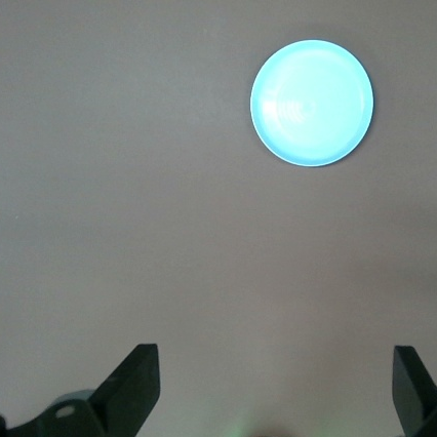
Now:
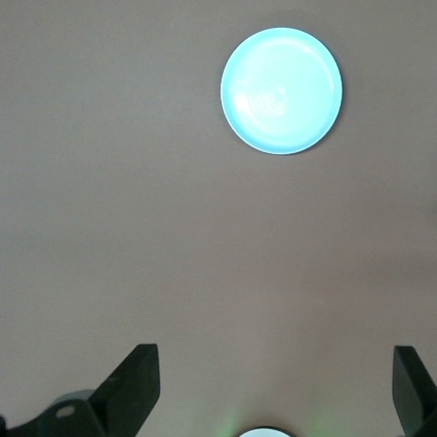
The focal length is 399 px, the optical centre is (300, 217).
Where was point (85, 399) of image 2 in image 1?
on the gripper
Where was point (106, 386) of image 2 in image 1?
on the gripper
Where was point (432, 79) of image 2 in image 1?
out of view
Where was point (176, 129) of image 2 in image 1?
[203, 135]
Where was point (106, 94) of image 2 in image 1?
[135, 96]
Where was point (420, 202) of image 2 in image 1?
out of view
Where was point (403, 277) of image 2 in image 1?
[422, 296]
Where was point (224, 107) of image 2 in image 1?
[253, 115]
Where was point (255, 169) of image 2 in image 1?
[280, 179]
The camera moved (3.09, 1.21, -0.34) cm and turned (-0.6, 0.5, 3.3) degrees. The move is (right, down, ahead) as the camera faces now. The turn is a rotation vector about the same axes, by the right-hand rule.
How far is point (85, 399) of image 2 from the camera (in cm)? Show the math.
Same point in image 1: it moves with the camera, so can't triangulate
Estimated depth ≈ 11.3 cm
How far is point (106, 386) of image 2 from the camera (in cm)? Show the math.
Same point in image 1: it moves with the camera, so can't triangulate
Estimated depth ≈ 11.8 cm
